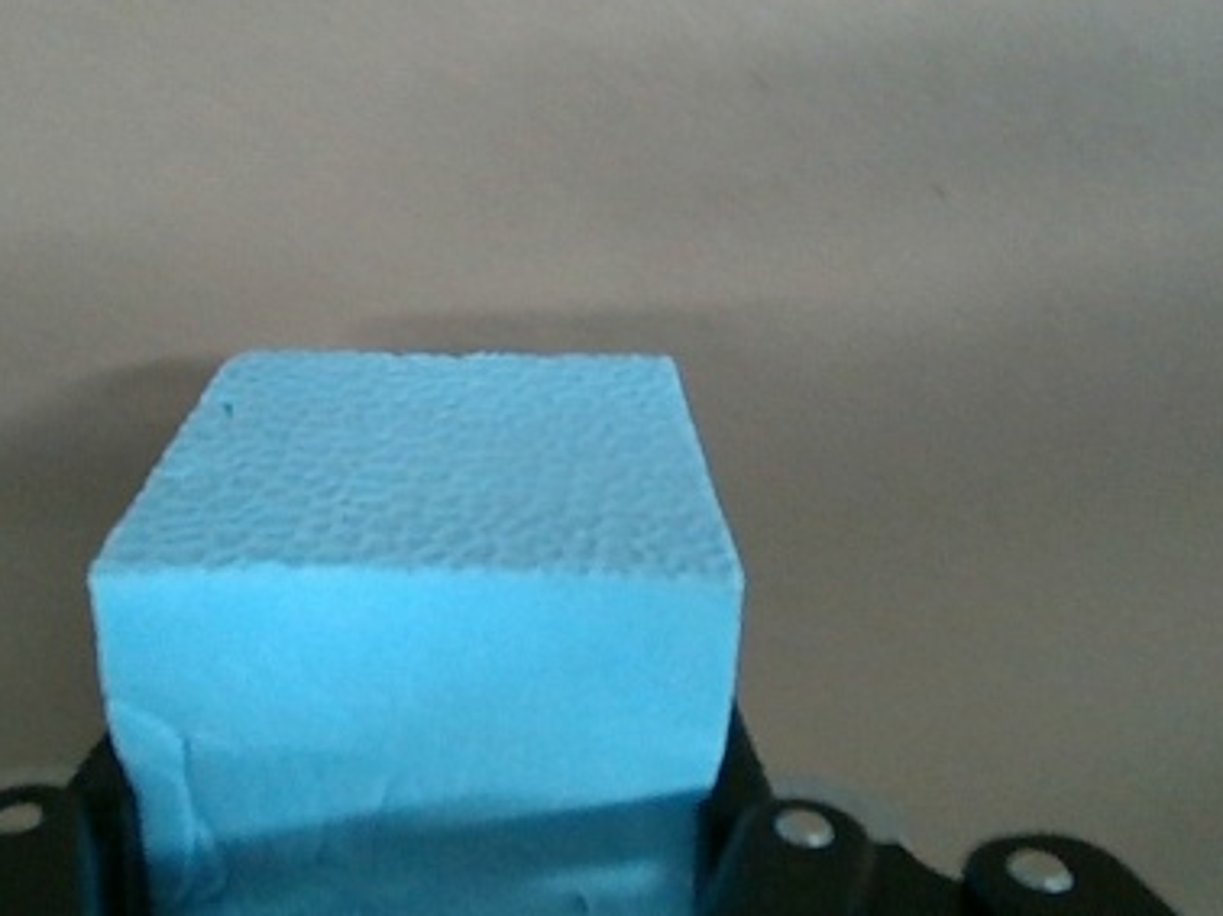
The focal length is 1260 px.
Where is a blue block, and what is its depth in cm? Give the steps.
Location: (422, 593)
Edges: (108, 699), (729, 699)
Apparent span = 729 - 108 = 621 px
Real span ≈ 5.7 cm
Depth = focal length · real span / apparent span = 1260 · 5.7 / 621 = 11.6 cm
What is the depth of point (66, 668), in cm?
19.4
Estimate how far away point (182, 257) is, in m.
0.189
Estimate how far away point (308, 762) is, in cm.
11.4
